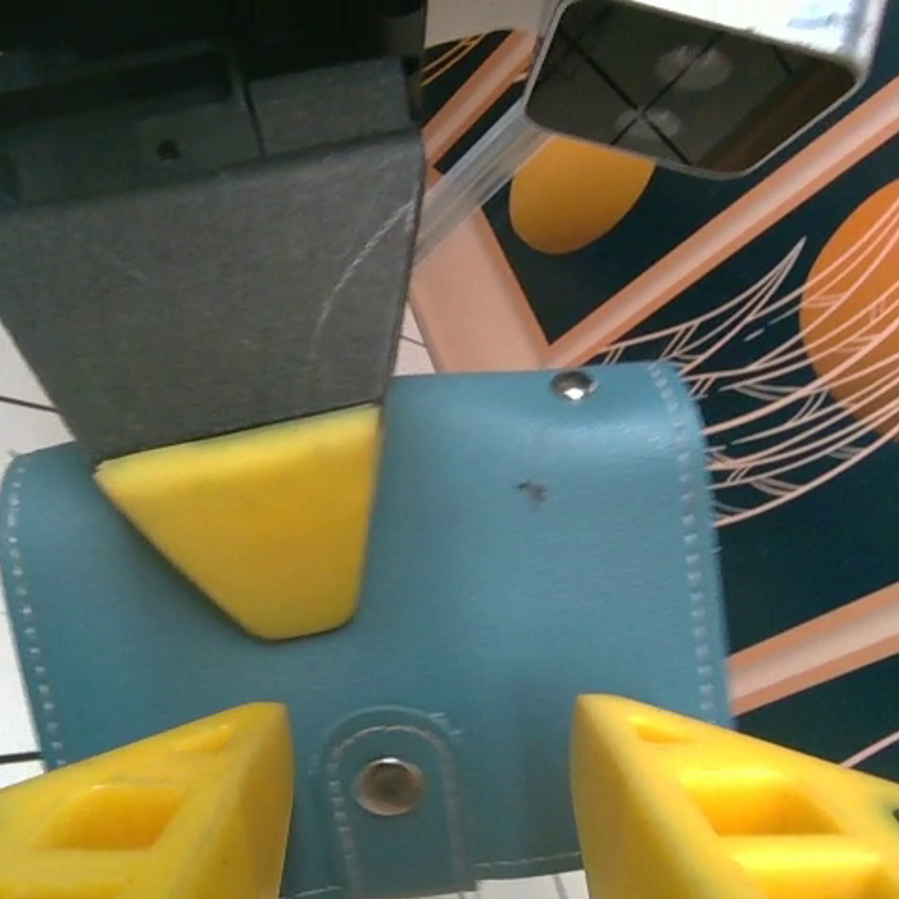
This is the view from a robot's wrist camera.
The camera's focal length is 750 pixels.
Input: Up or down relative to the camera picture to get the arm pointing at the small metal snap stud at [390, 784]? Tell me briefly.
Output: Needs to go down.
